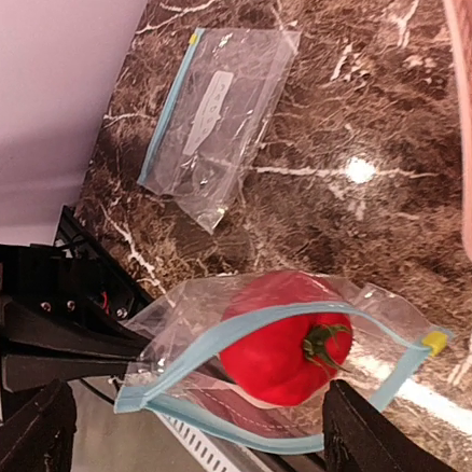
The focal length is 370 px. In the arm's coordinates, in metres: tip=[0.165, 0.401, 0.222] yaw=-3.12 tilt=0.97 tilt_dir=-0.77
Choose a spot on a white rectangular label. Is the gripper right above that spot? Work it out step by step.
White rectangular label: at (206, 118)
Spot straight below the gripper: (404, 321)
Error right in the image ≈ -0.202 m
Error up in the image ≈ 0.221 m
Image right, in the arm's axes = (cos(yaw), sin(yaw)) = (cos(-3.12), sin(-3.12)) = (-1.000, -0.022)
Image up, in the arm's axes = (-sin(yaw), cos(yaw)) = (0.022, -1.000)
Move = error right × image right + error up × image up = -0.202 × (-1.000, -0.022) + 0.221 × (0.022, -1.000) = (0.207, -0.217) m
Target = tip + move = (0.165, 0.401) + (0.207, -0.217) = (0.372, 0.184) m
Distance to move = √(0.207² + (-0.217)²) = 0.300 m
Lined up (within 0.02 m)? 0.300 ≥ 0.02, so no
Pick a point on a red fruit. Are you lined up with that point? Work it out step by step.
Red fruit: at (288, 359)
Spot straight below the gripper: (404, 321)
Error right in the image ≈ -0.024 m
Error up in the image ≈ -0.004 m
Image right, in the arm's axes = (cos(yaw), sin(yaw)) = (cos(-3.12), sin(-3.12)) = (-1.000, -0.022)
Image up, in the arm's axes = (-sin(yaw), cos(yaw)) = (0.022, -1.000)
Move = error right × image right + error up × image up = -0.024 × (-1.000, -0.022) + (-0.004) × (0.022, -1.000) = (0.024, 0.005) m
Target = tip + move = (0.165, 0.401) + (0.024, 0.005) = (0.189, 0.406) m
Distance to move = √(0.024² + 0.005²) = 0.025 m
Lined up (within 0.02 m)? 0.025 ≥ 0.02, so no
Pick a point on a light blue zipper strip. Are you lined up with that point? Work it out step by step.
Light blue zipper strip: at (170, 101)
Spot straight below the gripper: (404, 321)
Error right in the image ≈ -0.266 m
Error up in the image ≈ 0.268 m
Image right, in the arm's axes = (cos(yaw), sin(yaw)) = (cos(-3.12), sin(-3.12)) = (-1.000, -0.022)
Image up, in the arm's axes = (-sin(yaw), cos(yaw)) = (0.022, -1.000)
Move = error right × image right + error up × image up = -0.266 × (-1.000, -0.022) + 0.268 × (0.022, -1.000) = (0.272, -0.262) m
Target = tip + move = (0.165, 0.401) + (0.272, -0.262) = (0.437, 0.139) m
Distance to move = √(0.272² + (-0.262)²) = 0.378 m
Lined up (within 0.02 m)? 0.378 ≥ 0.02, so no
